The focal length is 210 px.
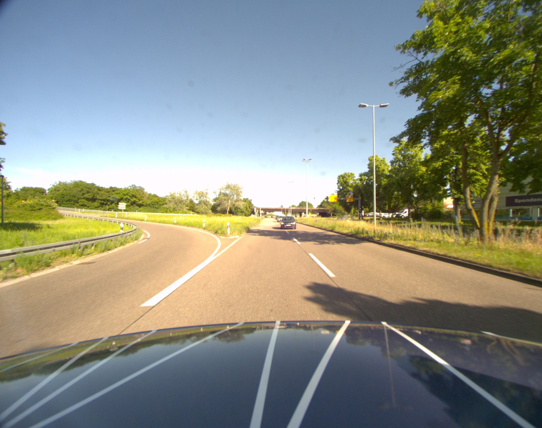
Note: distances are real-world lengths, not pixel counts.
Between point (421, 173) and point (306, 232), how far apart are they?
3258cm

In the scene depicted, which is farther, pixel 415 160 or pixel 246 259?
pixel 415 160

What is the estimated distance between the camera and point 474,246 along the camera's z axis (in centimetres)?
699

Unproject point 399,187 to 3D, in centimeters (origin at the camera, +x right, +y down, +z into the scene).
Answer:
(2258, -454, 3533)

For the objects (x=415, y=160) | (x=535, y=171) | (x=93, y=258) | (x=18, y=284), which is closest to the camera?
(x=18, y=284)

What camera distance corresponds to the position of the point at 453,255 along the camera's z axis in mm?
6580

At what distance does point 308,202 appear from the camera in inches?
1996

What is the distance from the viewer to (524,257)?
5.68 m

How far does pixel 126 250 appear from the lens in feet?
38.3

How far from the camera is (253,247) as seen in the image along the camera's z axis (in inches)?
429

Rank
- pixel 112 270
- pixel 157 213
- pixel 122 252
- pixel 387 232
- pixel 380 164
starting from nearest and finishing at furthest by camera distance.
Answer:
pixel 112 270 < pixel 122 252 < pixel 387 232 < pixel 380 164 < pixel 157 213

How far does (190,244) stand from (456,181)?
116ft

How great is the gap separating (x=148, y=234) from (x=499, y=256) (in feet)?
80.6

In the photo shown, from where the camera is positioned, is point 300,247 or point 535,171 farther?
point 535,171

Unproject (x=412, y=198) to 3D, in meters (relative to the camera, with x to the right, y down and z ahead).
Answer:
(26.83, -2.83, 37.72)

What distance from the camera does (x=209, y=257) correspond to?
865 cm

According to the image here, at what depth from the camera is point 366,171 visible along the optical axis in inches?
2016

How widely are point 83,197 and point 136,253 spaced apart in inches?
3708

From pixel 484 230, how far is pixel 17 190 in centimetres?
7168

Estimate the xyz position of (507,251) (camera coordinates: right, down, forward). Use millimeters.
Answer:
(7775, 1240, 6431)

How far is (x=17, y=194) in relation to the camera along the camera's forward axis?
4516cm

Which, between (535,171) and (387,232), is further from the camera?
(535,171)

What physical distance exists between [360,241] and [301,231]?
8.37 metres
